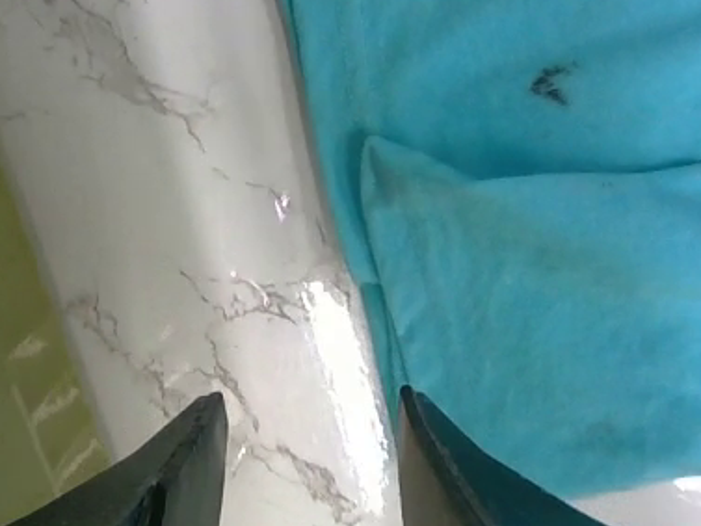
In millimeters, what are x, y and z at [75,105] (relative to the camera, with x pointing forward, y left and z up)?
(213, 81, 46)

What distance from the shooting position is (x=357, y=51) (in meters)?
0.206

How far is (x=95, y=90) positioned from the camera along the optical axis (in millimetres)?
212

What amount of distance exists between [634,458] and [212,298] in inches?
5.71

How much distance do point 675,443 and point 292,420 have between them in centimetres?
12.3

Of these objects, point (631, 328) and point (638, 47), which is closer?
point (638, 47)

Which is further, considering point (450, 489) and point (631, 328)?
point (631, 328)

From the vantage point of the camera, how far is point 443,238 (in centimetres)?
21.4

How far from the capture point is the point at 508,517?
0.271 feet

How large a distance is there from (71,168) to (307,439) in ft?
0.375

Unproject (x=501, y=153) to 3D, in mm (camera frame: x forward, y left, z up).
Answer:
(210, -42, 31)

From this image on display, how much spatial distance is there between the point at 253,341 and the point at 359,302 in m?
0.036

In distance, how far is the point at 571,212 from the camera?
213mm

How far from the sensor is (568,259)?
21.8 cm

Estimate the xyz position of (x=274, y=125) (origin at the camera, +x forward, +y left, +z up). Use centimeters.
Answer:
(21.3, 2.2, 3.9)

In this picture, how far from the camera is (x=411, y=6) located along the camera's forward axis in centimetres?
20.3

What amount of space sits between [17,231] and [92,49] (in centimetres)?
6.0

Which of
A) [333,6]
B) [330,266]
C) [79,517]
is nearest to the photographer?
[79,517]

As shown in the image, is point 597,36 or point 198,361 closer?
point 597,36

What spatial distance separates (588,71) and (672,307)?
0.075 meters

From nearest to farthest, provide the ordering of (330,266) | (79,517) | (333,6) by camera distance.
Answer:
(79,517) < (333,6) < (330,266)

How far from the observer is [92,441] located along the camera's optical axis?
236 millimetres

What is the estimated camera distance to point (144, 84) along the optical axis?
21.1 centimetres
